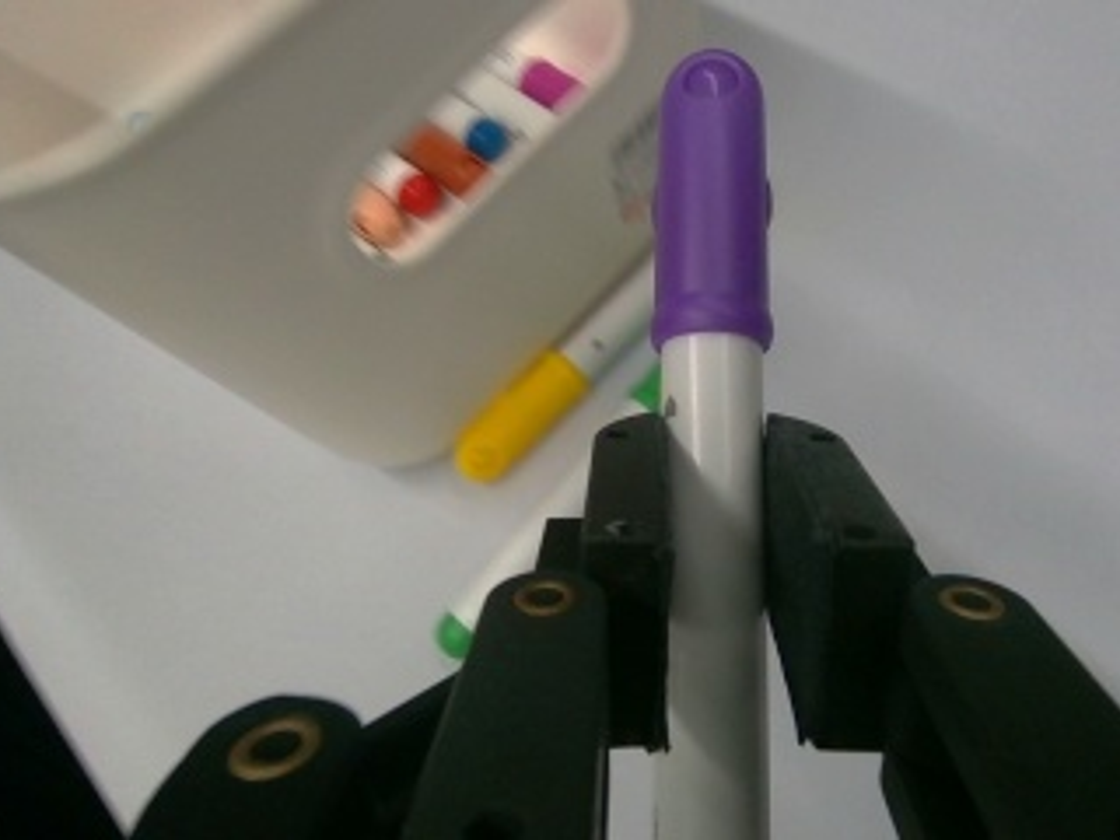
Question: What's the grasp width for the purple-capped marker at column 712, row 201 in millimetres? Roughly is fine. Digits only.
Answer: 17

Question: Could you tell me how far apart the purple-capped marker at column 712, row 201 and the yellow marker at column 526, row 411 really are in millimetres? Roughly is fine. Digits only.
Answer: 137

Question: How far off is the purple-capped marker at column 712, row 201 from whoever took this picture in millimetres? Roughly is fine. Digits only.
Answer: 108

